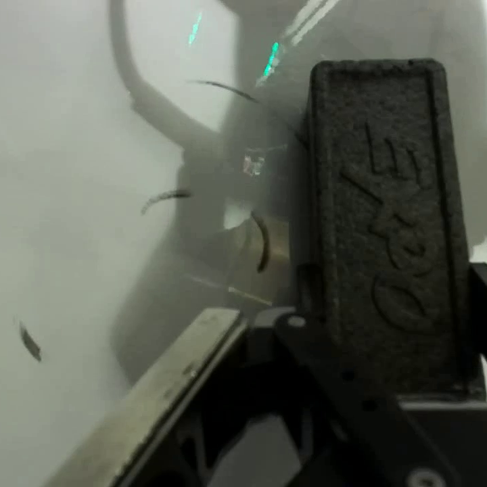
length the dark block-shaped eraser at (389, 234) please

110 mm

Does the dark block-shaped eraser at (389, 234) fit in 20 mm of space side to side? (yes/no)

no

